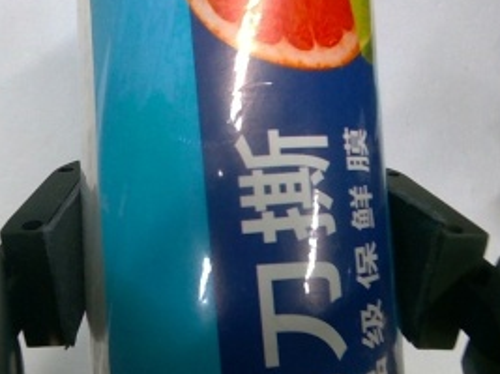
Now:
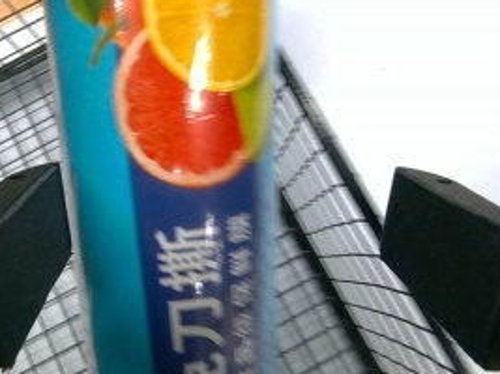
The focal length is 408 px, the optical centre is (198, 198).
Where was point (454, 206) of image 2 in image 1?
on the gripper
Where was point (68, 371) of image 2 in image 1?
out of view
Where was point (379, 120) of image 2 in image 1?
out of view
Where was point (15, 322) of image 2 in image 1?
on the gripper
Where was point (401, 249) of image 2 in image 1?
on the gripper
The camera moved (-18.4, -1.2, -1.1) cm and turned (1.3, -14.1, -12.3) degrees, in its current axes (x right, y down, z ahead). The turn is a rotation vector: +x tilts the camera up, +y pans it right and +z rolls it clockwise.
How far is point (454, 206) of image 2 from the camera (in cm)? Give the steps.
Match in image 1: it moves with the camera, so can't triangulate
Depth by eye ≈ 7.9 cm
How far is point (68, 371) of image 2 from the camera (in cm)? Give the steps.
Match in image 1: out of view, so can't triangulate
Depth by eye ≈ 20.5 cm
